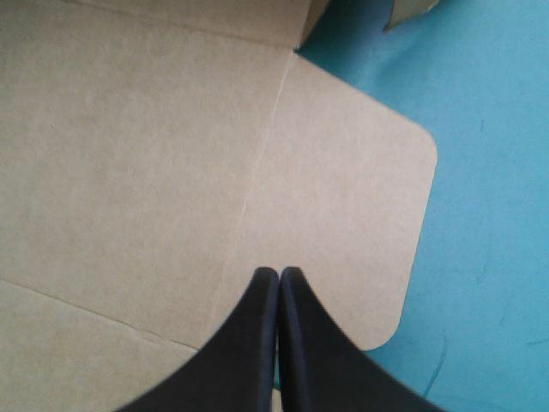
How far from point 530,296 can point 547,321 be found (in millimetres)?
14

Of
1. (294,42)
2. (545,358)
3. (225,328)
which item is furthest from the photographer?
(294,42)

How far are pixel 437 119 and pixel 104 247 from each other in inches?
8.23

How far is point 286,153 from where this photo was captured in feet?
0.829

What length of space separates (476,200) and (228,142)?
0.476 ft

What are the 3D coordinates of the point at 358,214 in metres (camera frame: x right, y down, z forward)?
(0.048, 0.016, 0.241)

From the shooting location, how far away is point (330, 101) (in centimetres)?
25.5

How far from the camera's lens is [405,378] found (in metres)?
0.223

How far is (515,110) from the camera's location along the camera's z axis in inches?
9.48

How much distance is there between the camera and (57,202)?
0.263m

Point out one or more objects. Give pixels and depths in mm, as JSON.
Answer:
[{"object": "box", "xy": [343, 190], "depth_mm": 245}]

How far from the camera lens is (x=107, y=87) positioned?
10.78 inches

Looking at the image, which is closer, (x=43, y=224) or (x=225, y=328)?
(x=225, y=328)

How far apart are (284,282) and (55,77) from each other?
24.5cm

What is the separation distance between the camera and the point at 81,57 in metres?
0.280

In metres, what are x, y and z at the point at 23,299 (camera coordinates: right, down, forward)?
(-0.148, 0.067, 0.253)

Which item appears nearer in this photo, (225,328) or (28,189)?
(225,328)

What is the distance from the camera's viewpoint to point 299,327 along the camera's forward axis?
87mm
